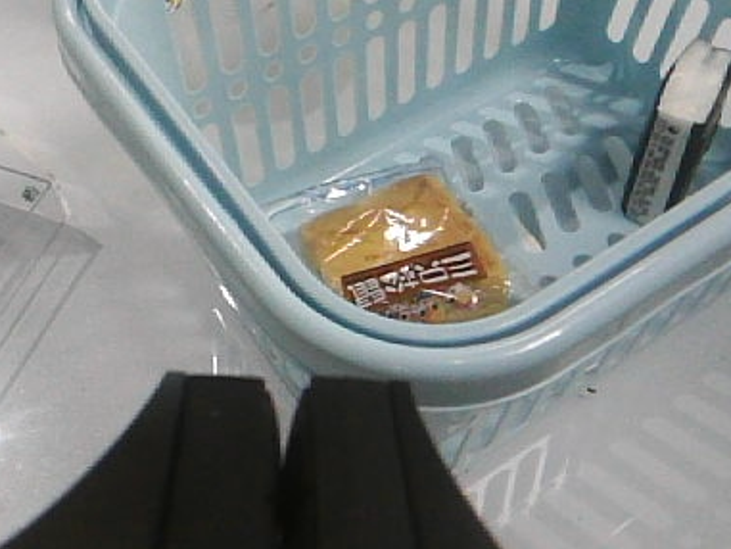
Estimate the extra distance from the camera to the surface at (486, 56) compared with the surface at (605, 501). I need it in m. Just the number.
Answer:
0.100
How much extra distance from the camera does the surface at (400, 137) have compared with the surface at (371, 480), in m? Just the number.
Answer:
0.414
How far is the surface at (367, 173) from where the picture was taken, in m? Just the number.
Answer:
0.500
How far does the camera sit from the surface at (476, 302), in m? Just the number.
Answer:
0.404
